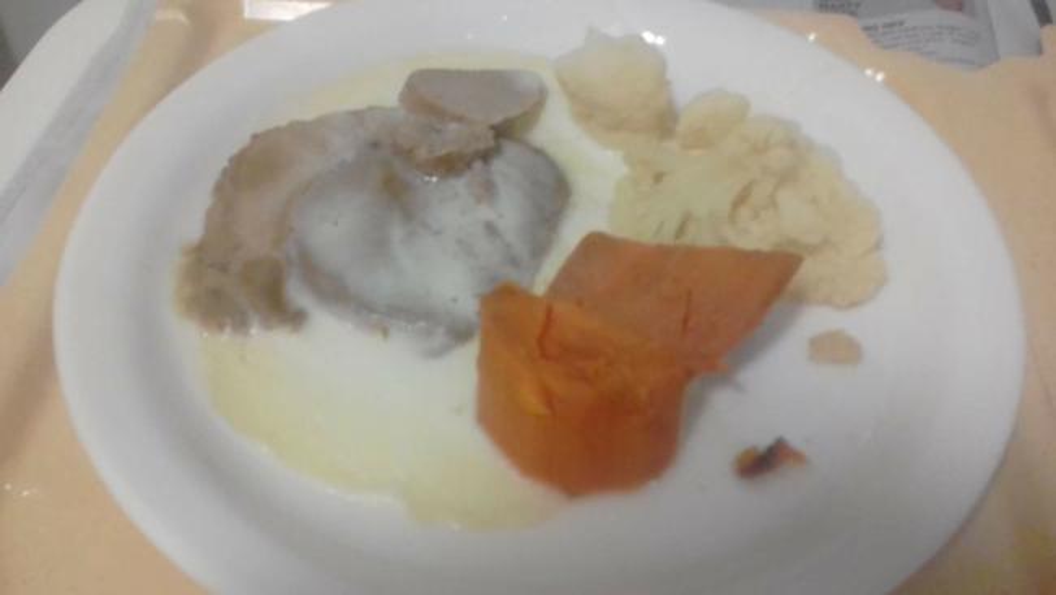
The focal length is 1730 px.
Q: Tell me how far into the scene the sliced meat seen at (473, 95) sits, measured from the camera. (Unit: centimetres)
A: 50.8 centimetres
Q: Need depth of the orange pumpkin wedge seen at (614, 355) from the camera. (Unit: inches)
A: 16.6 inches
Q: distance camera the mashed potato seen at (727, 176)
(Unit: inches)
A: 19.0 inches
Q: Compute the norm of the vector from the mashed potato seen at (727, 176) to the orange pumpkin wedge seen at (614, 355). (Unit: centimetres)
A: 8.5 centimetres
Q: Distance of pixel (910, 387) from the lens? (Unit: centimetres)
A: 45.2 centimetres
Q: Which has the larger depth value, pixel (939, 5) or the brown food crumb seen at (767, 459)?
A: pixel (939, 5)
